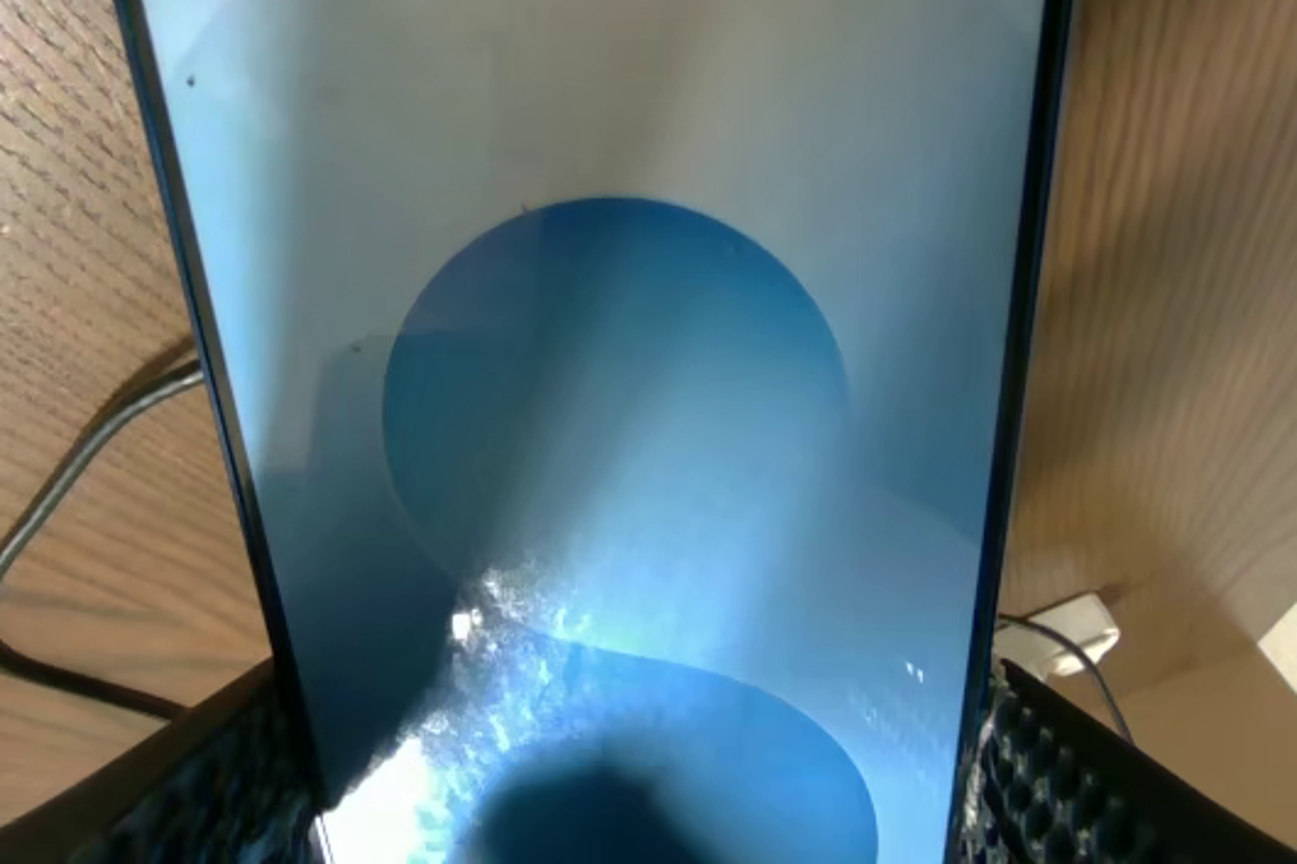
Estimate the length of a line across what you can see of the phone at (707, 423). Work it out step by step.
Physical span ≈ 7.0 cm
Opposite edges: (221, 423), (1016, 423)
Span in the image = 1016 - 221 = 795 px
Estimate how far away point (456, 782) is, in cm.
8.1
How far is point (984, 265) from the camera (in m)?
0.065
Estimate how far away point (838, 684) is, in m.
0.077
